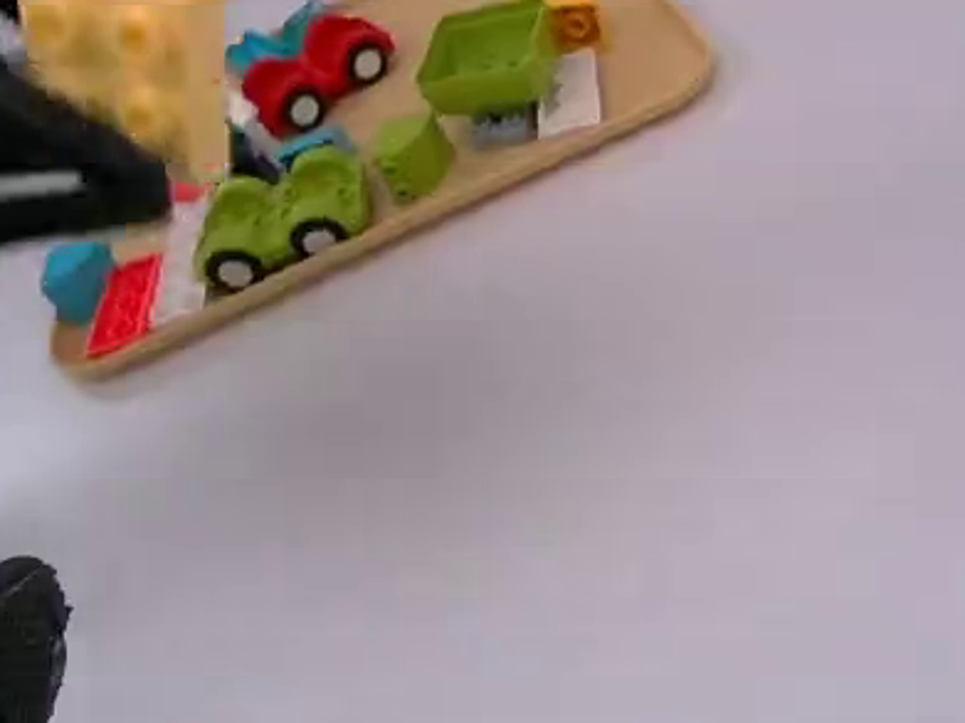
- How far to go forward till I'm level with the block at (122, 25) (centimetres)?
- 10.1 centimetres.
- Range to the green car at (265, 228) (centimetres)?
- 49.0 centimetres.
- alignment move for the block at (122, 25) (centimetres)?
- 7.2 centimetres to the left, 3.4 centimetres up.
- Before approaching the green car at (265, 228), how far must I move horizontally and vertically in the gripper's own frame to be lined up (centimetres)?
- 13.3 centimetres to the left, 13.0 centimetres down.
